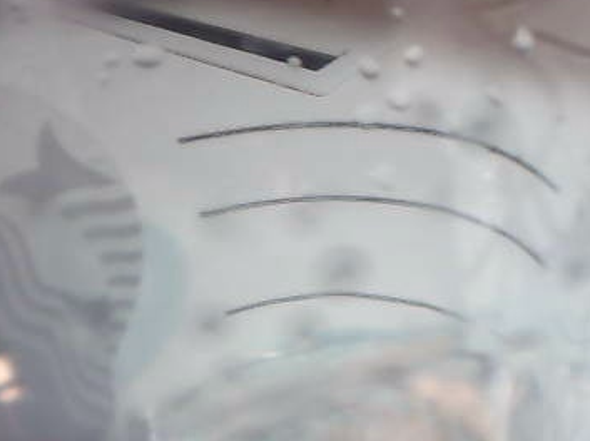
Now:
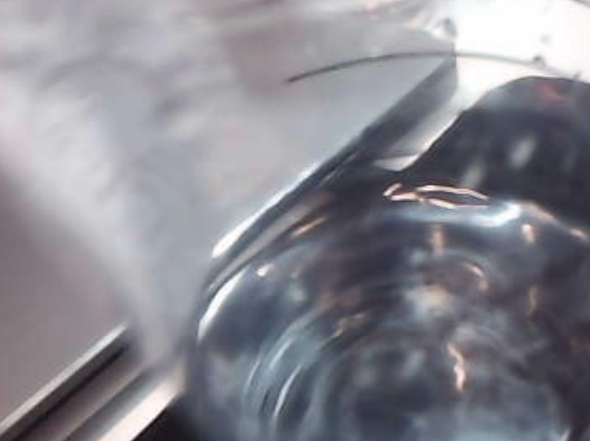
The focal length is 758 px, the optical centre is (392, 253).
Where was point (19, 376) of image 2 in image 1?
out of view
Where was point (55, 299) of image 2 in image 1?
out of view
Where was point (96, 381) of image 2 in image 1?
out of view
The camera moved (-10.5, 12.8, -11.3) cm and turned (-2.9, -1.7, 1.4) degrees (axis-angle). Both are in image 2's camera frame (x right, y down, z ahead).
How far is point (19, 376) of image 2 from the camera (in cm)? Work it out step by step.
In image 1: out of view, so can't triangulate
Depth by eye ≈ 16.7 cm
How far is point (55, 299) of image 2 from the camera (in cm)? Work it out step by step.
In image 1: out of view, so can't triangulate
Depth by eye ≈ 18.5 cm
